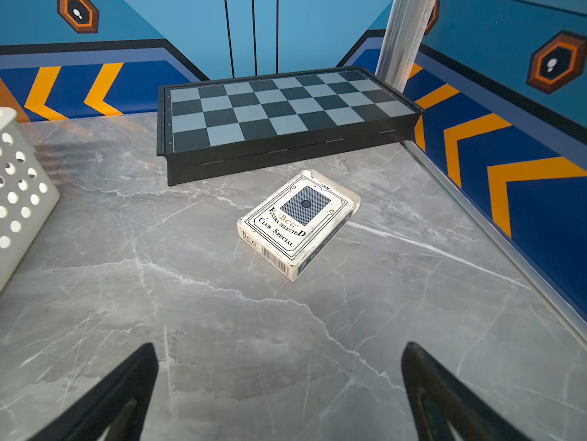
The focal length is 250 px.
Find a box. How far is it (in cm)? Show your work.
Position in the image: (297, 221)
Edges: (273, 193), (328, 242)
Apparent size = √((328 - 273)² + (242 - 193)²) = 74 px
Real size ≈ 6.6 cm
Depth = focal length · real size / apparent size = 250 · 6.6 / 74 = 22.3 cm
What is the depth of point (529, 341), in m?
0.170
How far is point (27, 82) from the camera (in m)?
0.356
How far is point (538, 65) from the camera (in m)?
0.226
